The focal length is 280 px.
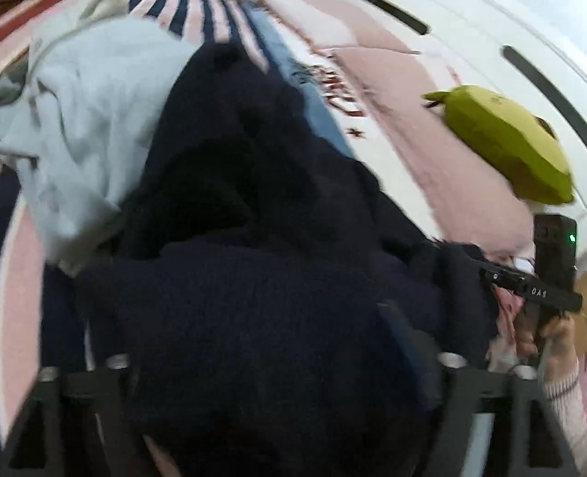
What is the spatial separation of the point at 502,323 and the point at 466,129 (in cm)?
38.5

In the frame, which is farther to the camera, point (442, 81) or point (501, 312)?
point (442, 81)

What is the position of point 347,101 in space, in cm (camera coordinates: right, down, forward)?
(11.2, -27.8, 52.1)

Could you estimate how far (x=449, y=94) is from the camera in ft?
1.61

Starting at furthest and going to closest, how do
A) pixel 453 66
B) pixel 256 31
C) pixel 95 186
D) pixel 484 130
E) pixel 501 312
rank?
pixel 453 66
pixel 256 31
pixel 484 130
pixel 501 312
pixel 95 186

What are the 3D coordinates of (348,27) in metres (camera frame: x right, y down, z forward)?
(0.180, -0.667, 0.700)

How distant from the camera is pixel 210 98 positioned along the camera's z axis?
124 millimetres

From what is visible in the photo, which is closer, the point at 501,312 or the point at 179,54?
the point at 179,54

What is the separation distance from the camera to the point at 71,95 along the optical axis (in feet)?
0.37

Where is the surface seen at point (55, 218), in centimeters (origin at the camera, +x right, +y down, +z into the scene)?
(-12.5, -0.9, 10.9)

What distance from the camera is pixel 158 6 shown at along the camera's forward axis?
46.2 cm

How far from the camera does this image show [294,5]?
744 millimetres

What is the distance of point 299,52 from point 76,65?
0.62 meters

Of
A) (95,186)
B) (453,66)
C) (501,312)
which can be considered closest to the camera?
(95,186)

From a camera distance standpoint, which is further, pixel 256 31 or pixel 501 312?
pixel 256 31

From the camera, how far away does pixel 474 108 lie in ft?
1.46

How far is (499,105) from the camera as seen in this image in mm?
418

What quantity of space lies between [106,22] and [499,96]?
679 millimetres

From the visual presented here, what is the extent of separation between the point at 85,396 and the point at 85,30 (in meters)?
0.25

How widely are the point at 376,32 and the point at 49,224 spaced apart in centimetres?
102.0

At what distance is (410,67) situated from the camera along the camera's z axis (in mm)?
609

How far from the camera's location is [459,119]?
48.1 centimetres

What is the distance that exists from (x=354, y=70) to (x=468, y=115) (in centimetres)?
30.1
